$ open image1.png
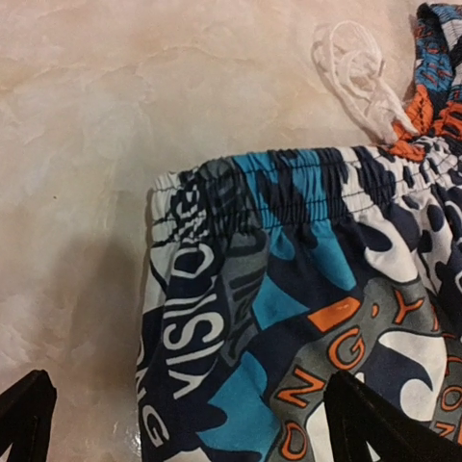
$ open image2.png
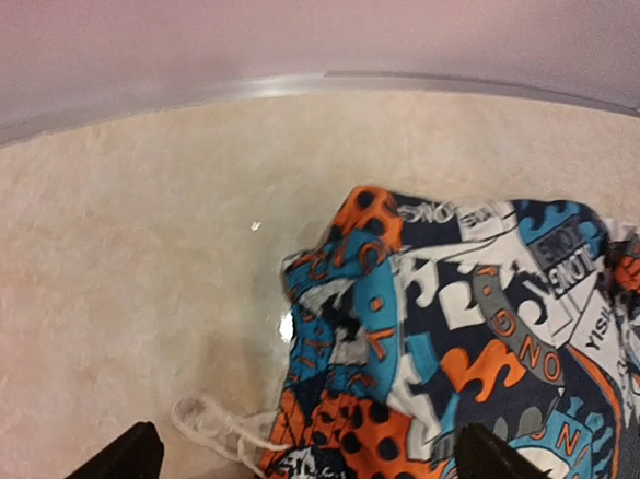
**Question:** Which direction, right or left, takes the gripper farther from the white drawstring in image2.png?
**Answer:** right

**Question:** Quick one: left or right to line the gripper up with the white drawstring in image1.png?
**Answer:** right

